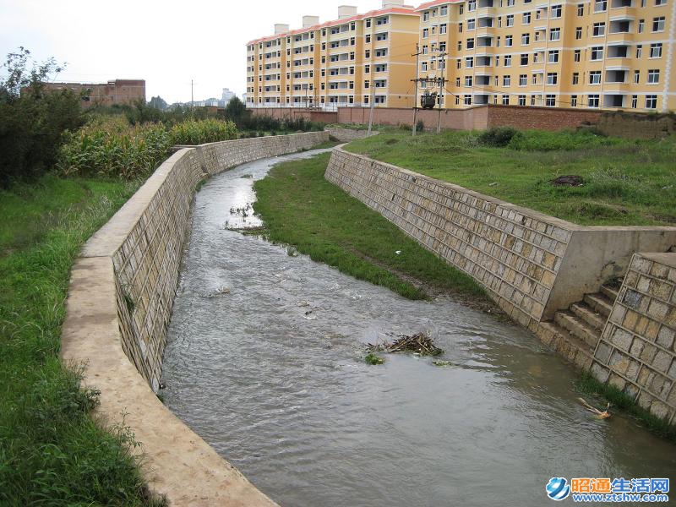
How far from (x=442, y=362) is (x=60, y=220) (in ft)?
20.7

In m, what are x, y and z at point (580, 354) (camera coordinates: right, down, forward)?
(3.07, 1.28, 8.06)

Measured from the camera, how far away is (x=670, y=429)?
6328mm

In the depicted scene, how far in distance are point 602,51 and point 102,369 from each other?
149ft

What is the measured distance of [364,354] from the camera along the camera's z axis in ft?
27.0

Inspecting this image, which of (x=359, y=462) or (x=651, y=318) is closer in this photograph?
(x=359, y=462)

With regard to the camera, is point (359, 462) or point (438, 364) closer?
point (359, 462)

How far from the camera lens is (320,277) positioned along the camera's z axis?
11.9 metres

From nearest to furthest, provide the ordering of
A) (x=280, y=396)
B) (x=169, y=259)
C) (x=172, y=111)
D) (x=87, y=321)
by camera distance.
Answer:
1. (x=87, y=321)
2. (x=280, y=396)
3. (x=169, y=259)
4. (x=172, y=111)

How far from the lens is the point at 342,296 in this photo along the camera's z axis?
35.3ft

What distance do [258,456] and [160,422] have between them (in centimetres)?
195

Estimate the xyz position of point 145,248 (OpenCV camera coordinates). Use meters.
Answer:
(-2.83, -0.07, 9.38)

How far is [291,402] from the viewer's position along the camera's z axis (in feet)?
22.5

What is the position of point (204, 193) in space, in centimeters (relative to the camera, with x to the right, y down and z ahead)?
(-484, -220, 2320)

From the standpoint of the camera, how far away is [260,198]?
21.3 meters

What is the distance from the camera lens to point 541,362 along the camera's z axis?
827cm

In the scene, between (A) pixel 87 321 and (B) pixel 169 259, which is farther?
(B) pixel 169 259

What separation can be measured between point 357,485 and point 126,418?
2.24m

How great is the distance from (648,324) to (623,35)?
4028 cm

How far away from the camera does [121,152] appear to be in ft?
60.1

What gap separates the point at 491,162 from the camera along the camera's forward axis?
59.0 ft

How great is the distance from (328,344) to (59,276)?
3493 mm

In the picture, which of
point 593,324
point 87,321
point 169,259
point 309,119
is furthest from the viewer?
point 309,119
